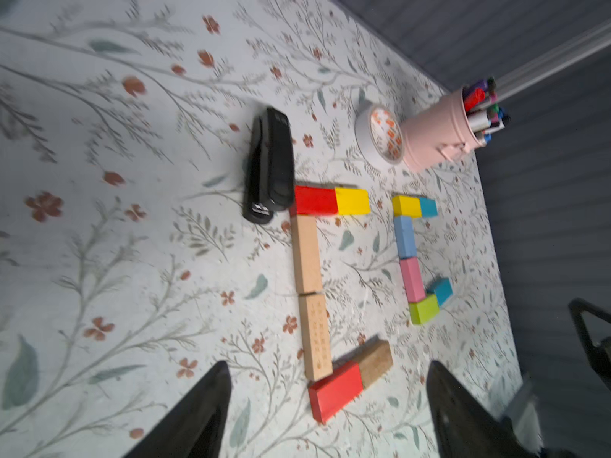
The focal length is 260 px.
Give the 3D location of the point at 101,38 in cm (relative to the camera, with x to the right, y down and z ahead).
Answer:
(-15.3, -13.5, 20.8)

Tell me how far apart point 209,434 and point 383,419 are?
0.983 ft

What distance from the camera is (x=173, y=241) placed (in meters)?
0.211

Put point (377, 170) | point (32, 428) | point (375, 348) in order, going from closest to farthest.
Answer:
point (32, 428) → point (375, 348) → point (377, 170)

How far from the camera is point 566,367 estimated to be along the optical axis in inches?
22.48

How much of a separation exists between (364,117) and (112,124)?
0.966ft

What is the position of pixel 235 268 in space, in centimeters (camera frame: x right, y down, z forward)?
(-6.1, 3.3, 23.4)

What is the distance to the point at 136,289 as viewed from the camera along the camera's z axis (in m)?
0.192

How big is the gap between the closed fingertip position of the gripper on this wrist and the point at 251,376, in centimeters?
15.7

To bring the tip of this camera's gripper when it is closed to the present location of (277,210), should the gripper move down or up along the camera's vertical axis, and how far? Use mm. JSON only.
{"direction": "up", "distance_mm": 66}

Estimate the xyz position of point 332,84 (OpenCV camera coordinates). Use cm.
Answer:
(4.0, -19.3, 36.4)

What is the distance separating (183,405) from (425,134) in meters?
0.442

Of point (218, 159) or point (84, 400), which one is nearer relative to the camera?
point (84, 400)

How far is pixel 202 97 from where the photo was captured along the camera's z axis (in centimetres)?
24.6

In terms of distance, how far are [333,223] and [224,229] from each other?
13.5 centimetres

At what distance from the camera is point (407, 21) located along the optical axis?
0.463 meters

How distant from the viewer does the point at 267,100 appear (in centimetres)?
29.0

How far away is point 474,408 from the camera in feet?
0.220

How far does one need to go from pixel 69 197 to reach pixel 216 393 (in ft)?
0.558

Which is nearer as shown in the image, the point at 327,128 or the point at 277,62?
the point at 277,62

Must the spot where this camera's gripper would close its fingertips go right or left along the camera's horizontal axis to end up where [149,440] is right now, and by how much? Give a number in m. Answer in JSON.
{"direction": "left", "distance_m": 0.046}

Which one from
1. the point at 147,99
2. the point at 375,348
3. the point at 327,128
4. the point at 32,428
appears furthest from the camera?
the point at 327,128

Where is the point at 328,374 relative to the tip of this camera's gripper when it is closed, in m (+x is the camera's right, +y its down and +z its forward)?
(0.015, 0.085, 0.160)

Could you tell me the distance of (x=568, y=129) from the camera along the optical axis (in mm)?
563

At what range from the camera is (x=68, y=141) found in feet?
0.609

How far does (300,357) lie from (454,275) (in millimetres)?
375

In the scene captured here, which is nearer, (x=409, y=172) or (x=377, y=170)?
(x=377, y=170)
